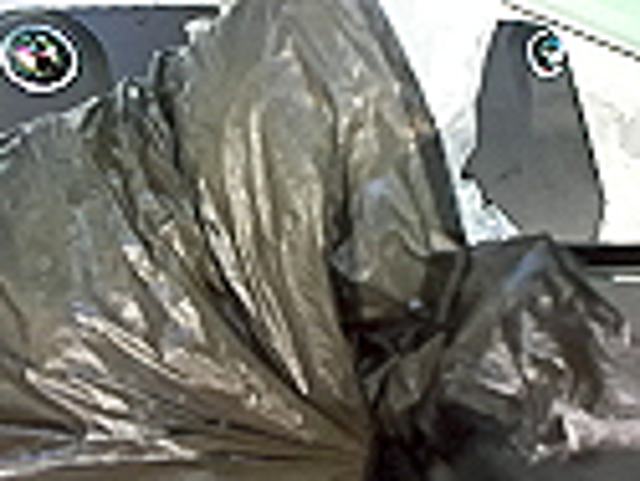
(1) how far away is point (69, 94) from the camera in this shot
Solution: Maybe 426 mm.
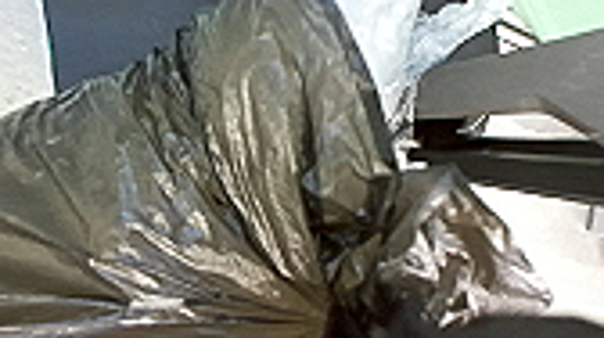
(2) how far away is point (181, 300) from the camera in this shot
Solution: Maybe 124 mm.
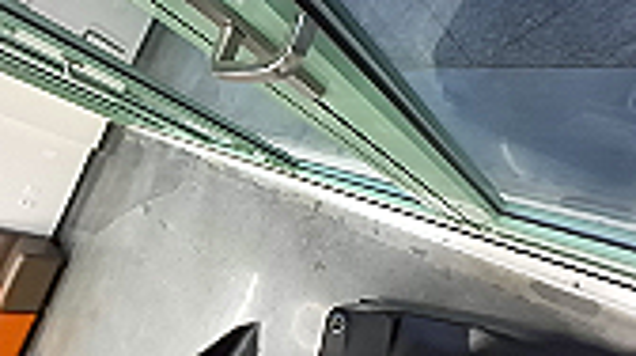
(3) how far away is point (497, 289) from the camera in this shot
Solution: Maybe 1021 mm.
